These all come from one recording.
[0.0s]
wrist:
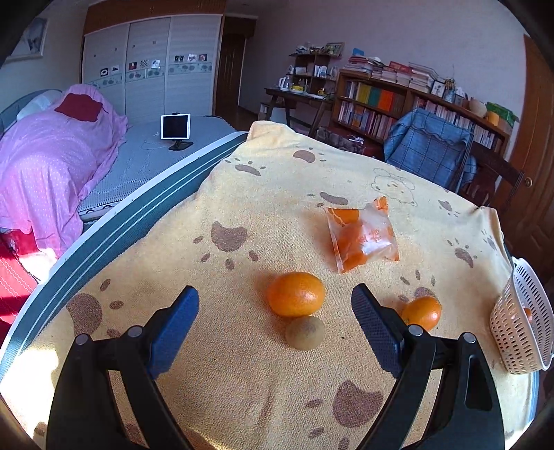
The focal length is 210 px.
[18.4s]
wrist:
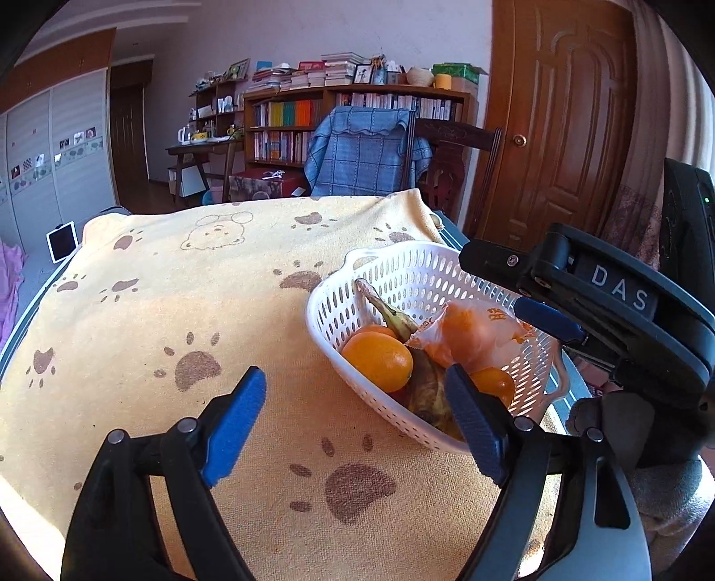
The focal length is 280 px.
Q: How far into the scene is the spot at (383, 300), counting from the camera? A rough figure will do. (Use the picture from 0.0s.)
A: Approximately 19 centimeters.
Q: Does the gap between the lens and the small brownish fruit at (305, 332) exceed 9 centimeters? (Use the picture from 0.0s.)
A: yep
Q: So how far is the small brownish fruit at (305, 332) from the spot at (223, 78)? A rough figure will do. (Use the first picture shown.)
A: Estimated: 560 centimeters.
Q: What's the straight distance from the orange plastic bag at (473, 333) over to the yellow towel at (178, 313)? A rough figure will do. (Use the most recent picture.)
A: It's about 27 centimeters.
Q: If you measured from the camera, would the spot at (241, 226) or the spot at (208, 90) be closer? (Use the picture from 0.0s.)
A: Should be the spot at (241, 226).
